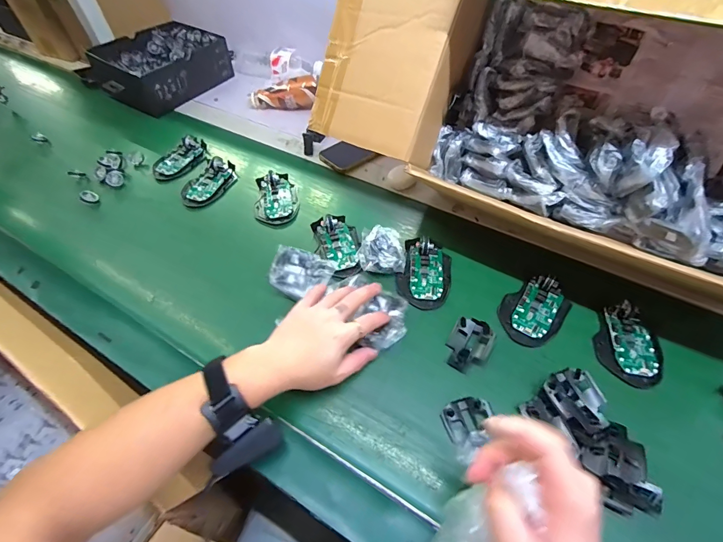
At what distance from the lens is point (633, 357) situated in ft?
1.442

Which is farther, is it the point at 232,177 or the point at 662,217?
the point at 232,177

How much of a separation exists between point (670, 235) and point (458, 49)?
34.7cm

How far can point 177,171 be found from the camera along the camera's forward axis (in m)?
0.688

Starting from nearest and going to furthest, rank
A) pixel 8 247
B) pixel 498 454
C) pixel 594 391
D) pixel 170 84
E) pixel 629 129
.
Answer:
pixel 498 454 → pixel 594 391 → pixel 629 129 → pixel 8 247 → pixel 170 84

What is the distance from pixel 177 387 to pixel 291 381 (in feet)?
0.351

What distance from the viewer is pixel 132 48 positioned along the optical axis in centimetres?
83.0

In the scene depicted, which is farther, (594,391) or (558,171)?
(558,171)

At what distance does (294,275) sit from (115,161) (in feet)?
1.510

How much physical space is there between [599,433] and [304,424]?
31.0cm

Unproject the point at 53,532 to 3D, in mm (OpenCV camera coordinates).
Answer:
(-228, 193, 273)

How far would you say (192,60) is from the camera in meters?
0.792

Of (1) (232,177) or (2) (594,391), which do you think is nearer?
(2) (594,391)

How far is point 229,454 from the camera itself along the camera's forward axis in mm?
360

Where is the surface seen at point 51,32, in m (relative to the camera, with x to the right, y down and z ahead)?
(-0.744, -0.573, 0.886)

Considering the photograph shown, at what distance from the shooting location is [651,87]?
1.551 feet

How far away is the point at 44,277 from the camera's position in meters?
0.561

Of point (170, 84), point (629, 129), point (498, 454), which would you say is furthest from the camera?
point (170, 84)

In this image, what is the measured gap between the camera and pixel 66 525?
0.917 ft

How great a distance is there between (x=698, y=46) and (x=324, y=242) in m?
0.526

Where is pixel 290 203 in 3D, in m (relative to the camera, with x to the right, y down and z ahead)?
(-0.118, -0.113, 0.617)

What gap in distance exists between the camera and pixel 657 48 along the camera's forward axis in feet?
1.525

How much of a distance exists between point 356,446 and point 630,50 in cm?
59.4
